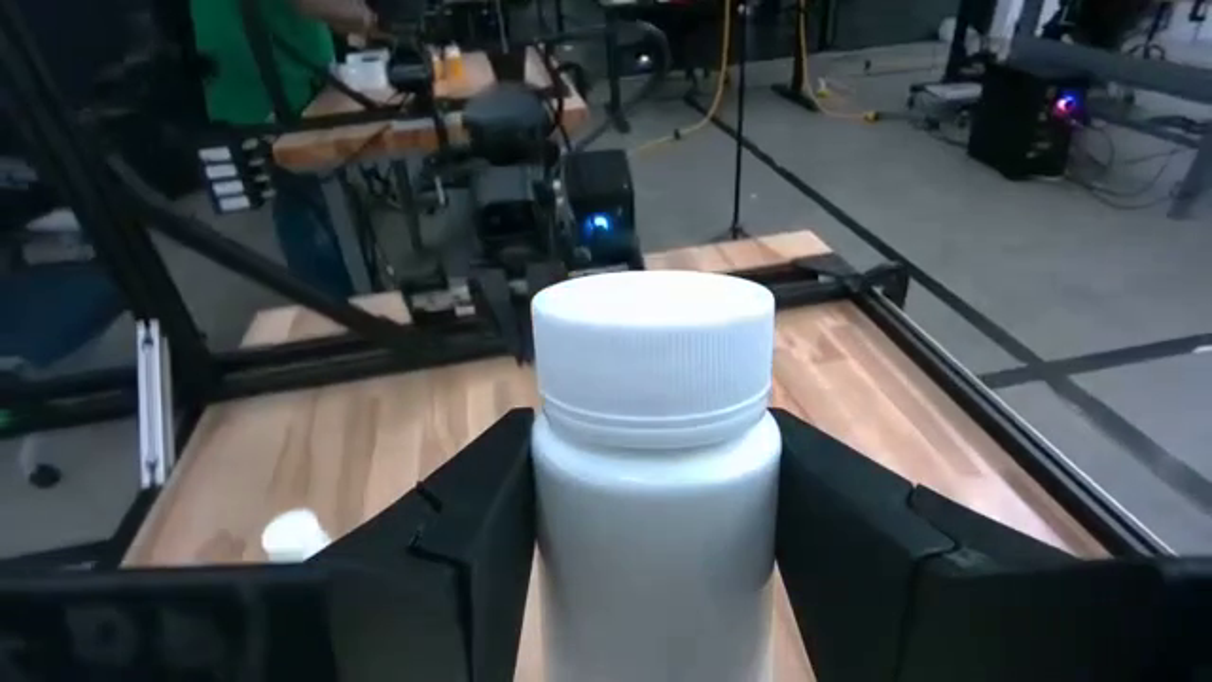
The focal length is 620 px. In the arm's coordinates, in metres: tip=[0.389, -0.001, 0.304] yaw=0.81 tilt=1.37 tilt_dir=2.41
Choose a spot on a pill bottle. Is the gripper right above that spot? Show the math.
Pill bottle: at (654, 446)
Spot straight below the gripper: (662, 440)
Gap right in the image ≈ -0.001 m
Gap up in the image ≈ -0.023 m
Image right, in the arm's axes = (cos(yaw), sin(yaw)) = (cos(0.81), sin(0.81)) = (0.689, 0.724)
Image up, in the arm's axes = (-sin(yaw), cos(yaw)) = (-0.724, 0.689)
Move = gap right · image right + gap up · image up = -0.001 · (0.689, 0.724) + (-0.023) · (-0.724, 0.689) = (0.016, -0.017) m
New position = tip + move = (0.389, -0.001) + (0.016, -0.017) = (0.405, -0.018) m
Length of the move = √(0.016² + (-0.017)²) = 0.023 m
Lined up (within 0.02 m)? 0.023 ≥ 0.02, so no
